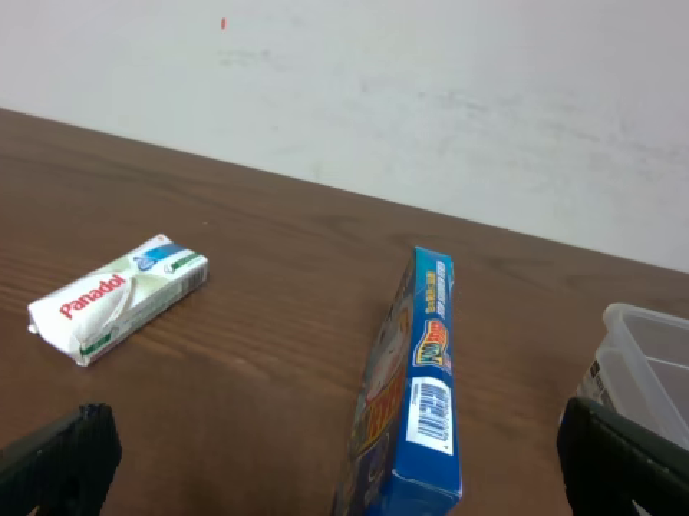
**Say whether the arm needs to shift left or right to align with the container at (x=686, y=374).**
right

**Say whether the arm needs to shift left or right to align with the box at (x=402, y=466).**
right

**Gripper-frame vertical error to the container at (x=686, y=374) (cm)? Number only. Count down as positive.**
+13.6

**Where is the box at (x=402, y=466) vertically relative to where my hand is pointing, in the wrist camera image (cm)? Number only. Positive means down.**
+6.1

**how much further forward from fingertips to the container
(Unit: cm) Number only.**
17.6

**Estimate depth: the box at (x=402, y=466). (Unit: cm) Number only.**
15.8

